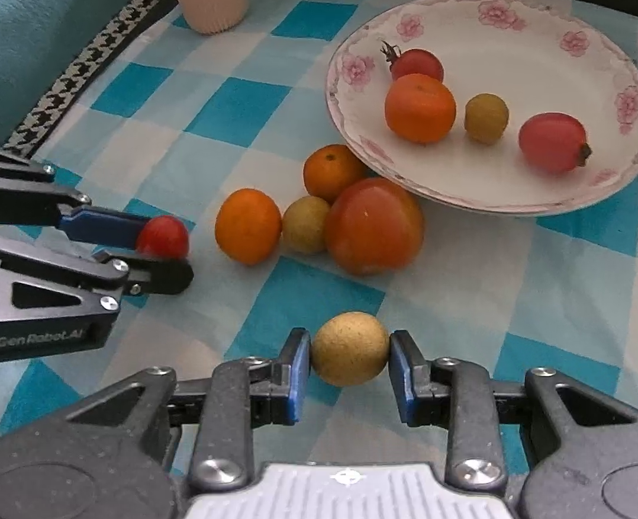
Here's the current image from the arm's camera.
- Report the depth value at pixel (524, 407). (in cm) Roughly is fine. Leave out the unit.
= 9
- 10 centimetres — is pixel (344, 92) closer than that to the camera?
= Nope
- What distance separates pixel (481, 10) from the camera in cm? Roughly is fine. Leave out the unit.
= 25
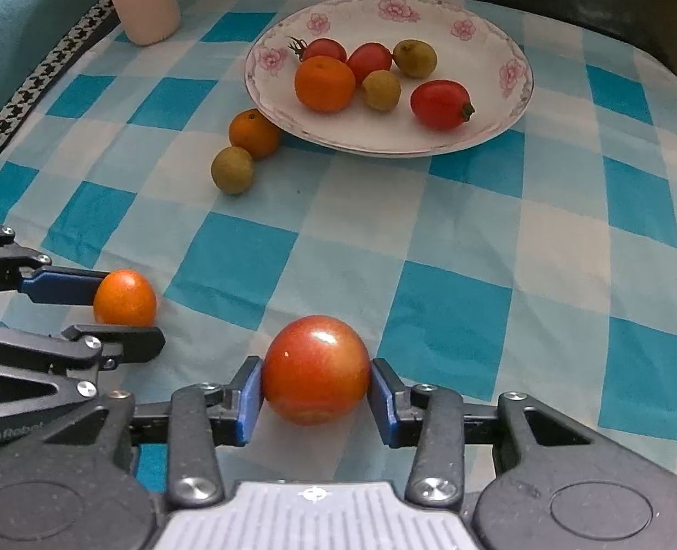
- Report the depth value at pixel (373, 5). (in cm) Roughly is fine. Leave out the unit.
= 27
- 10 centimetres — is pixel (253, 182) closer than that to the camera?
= Nope
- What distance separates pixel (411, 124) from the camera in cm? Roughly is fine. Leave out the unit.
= 23
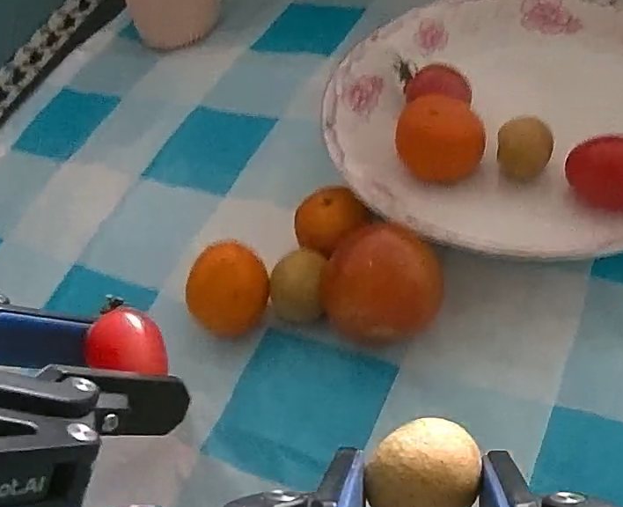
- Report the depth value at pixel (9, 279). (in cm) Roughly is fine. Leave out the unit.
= 30
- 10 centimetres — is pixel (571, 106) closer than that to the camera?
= Nope
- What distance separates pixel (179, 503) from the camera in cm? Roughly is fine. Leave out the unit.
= 22
